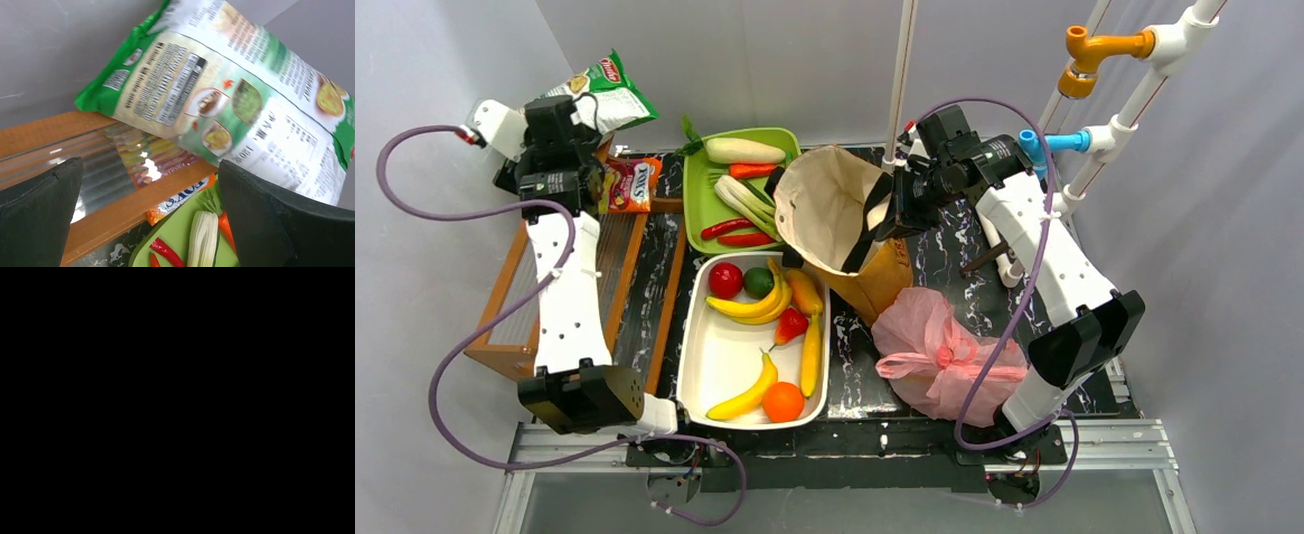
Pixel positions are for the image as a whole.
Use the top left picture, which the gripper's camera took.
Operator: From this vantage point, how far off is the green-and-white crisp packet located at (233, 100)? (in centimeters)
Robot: 18.4
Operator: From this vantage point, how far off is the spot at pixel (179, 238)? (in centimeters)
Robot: 53.5
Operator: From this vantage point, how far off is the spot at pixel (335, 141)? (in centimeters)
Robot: 21.7
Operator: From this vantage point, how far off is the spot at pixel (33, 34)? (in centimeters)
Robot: 20.4
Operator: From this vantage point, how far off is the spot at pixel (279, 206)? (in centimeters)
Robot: 8.3
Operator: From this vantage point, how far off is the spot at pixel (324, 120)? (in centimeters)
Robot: 21.3
